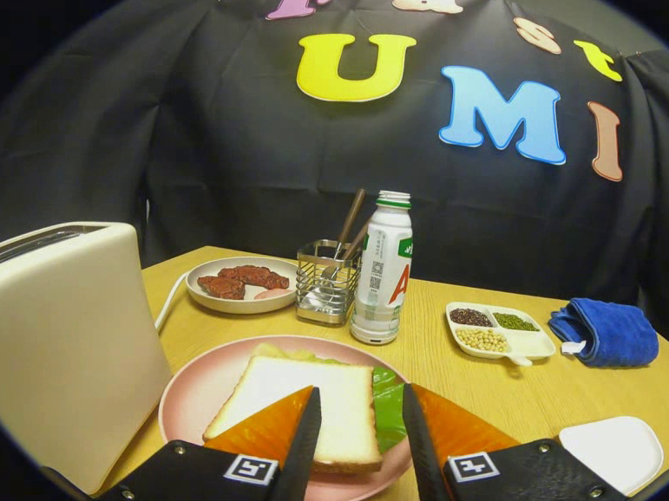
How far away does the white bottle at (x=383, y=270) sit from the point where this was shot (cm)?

31.7 cm or so.

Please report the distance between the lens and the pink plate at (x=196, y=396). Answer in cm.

Around 18.4 cm.

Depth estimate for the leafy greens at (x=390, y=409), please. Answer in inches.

7.3 in from the camera.

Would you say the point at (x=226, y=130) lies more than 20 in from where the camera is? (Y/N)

Y.

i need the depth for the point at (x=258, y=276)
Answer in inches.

Close to 19.2 in.

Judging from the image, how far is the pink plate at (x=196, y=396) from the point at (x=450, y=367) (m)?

0.274 m or so.

